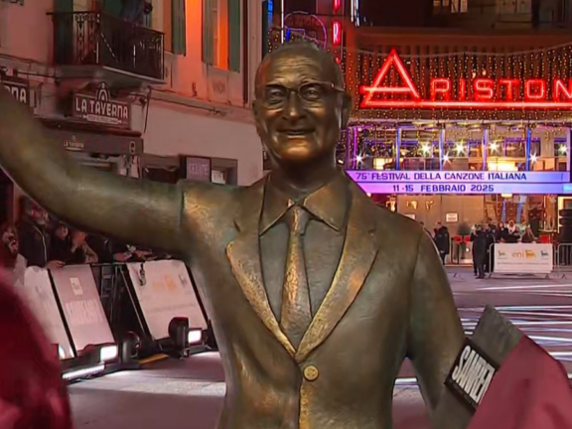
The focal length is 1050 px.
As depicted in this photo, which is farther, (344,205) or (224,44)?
(224,44)

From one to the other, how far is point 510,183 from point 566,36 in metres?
4.95

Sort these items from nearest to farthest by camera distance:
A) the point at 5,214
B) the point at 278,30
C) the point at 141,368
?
the point at 141,368 → the point at 5,214 → the point at 278,30

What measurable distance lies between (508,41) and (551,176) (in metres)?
4.52

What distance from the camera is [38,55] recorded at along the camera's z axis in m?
15.3

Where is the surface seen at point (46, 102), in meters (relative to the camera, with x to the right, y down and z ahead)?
(-3.54, -1.65, 15.47)

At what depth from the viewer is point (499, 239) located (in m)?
29.2

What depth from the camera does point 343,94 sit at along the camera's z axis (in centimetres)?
239

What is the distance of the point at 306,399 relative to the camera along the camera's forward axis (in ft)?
7.26

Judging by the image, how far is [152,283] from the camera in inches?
491

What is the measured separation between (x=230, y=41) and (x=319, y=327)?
1896cm

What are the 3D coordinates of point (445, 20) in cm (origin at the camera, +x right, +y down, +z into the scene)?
(601, -732, 3961)

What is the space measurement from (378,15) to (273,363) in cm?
3961

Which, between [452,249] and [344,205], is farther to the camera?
[452,249]

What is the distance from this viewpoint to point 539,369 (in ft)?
5.16

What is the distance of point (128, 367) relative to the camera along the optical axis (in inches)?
455

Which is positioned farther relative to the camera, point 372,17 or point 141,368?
point 372,17

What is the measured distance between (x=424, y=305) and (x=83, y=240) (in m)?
9.88

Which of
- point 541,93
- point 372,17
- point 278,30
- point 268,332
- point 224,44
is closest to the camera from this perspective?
point 268,332

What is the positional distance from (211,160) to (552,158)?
1624 centimetres

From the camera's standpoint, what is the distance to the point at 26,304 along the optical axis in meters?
3.01

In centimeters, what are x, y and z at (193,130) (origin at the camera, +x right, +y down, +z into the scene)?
(-173, -157, 1957)

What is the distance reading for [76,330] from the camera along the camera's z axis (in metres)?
10.7
